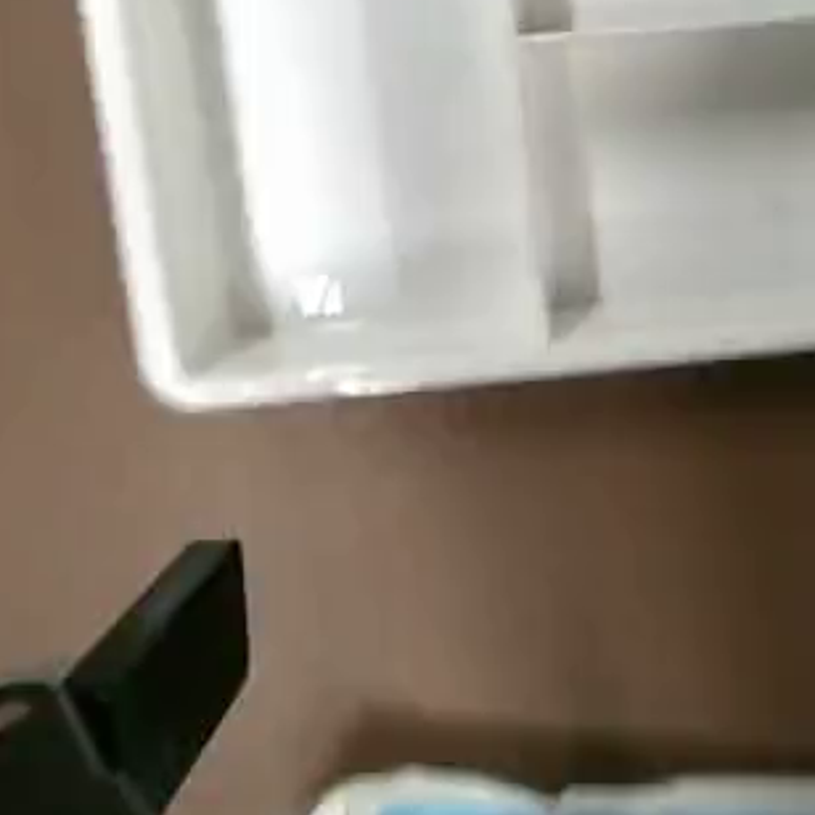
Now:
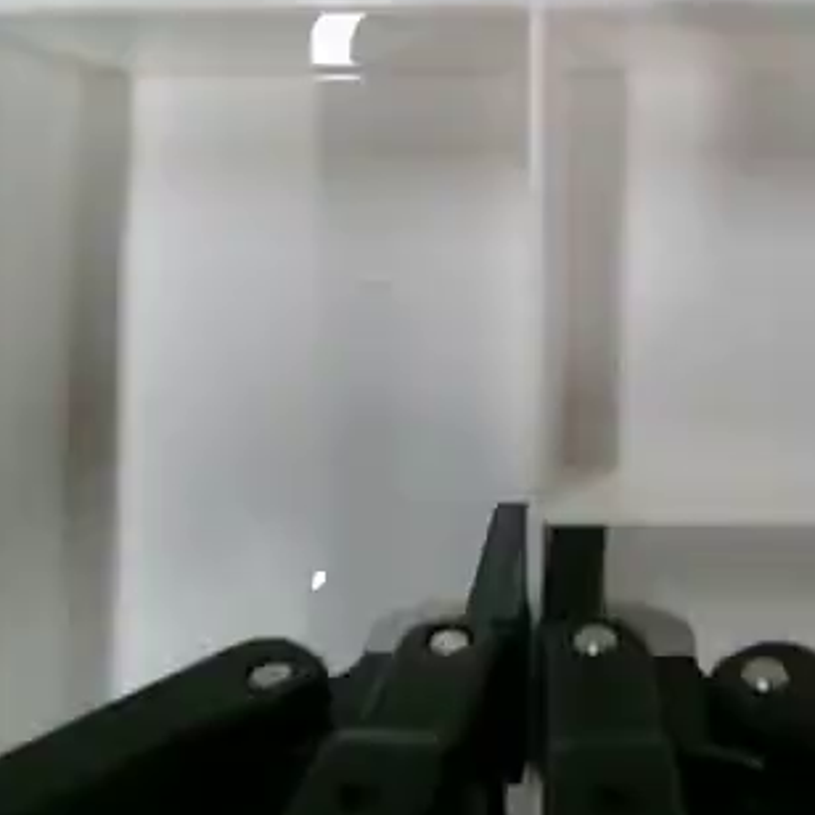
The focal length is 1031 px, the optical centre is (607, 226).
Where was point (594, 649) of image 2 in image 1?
on the gripper
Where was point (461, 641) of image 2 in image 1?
on the gripper
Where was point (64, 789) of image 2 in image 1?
on the gripper
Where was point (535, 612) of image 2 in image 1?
on the gripper
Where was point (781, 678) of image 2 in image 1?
on the gripper
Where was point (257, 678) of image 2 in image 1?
on the gripper
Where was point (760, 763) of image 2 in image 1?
on the gripper
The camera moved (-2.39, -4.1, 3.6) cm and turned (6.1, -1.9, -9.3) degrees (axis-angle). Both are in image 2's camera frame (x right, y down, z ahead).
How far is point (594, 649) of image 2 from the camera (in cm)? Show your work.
Same point in image 1: it moves with the camera, so can't triangulate
Estimated depth: about 10.7 cm
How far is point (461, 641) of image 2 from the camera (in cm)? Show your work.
Same point in image 1: it moves with the camera, so can't triangulate
Estimated depth: about 10.9 cm
